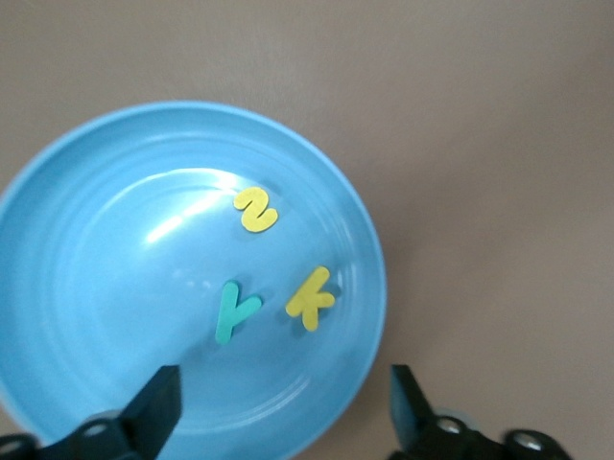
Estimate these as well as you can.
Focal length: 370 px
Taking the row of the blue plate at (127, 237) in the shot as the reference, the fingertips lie below it.
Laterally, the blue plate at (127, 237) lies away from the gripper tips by 0.086 m left.
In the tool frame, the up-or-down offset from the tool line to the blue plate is 0.058 m up.
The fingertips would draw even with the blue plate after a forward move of 0.036 m.
